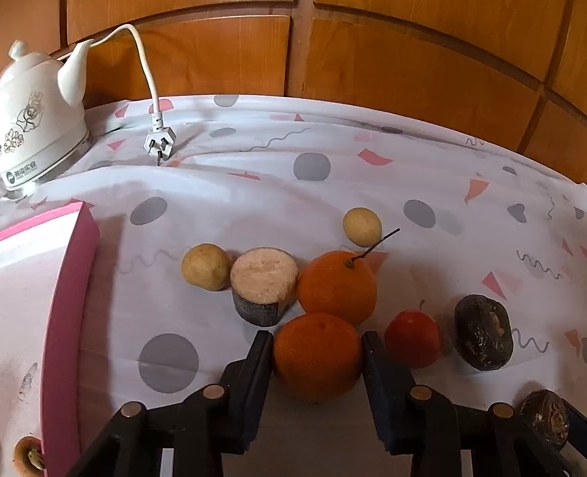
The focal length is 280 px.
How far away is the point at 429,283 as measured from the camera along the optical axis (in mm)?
168

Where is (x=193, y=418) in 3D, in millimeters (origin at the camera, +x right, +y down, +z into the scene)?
(-29, 48, 63)

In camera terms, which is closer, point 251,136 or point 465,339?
point 465,339

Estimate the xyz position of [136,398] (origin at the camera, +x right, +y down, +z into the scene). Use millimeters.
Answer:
(-73, 69, 97)

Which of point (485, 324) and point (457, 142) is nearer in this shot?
point (485, 324)

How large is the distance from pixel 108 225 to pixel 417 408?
0.703 feet

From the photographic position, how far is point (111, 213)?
0.185m

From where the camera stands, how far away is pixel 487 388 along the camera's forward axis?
11.1 centimetres

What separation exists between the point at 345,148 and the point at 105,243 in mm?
239

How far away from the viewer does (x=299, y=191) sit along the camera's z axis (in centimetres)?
22.0

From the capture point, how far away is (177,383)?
107mm

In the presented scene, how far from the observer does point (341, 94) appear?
337 mm

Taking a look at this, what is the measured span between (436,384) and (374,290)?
0.061 metres

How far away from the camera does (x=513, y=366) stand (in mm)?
120

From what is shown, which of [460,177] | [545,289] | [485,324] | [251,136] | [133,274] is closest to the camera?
[485,324]

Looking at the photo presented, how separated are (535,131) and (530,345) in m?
0.396

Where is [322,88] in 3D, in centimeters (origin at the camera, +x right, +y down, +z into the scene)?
(3.4, -20.0, 33.3)

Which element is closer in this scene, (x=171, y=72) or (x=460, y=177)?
(x=460, y=177)

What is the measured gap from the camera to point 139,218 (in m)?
0.181

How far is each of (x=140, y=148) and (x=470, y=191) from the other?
0.349 meters

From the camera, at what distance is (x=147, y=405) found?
9.6 cm

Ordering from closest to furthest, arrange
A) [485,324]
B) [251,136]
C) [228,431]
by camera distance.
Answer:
[228,431] < [485,324] < [251,136]

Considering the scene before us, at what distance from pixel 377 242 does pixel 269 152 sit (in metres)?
0.123
